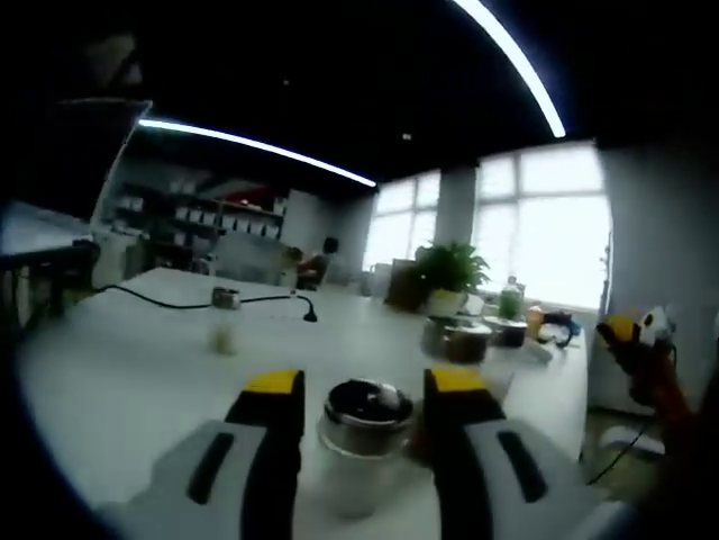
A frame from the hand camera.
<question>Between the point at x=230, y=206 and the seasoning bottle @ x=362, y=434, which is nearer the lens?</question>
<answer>the seasoning bottle @ x=362, y=434</answer>
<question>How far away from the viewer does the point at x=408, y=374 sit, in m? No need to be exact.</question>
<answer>0.34 meters</answer>
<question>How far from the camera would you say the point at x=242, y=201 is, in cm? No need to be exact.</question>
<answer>446 centimeters</answer>
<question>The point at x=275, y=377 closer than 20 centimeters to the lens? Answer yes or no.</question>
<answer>yes</answer>
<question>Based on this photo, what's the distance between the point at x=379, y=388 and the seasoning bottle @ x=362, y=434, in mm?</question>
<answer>28 millimeters</answer>
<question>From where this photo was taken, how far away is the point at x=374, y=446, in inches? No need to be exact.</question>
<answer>3 inches</answer>
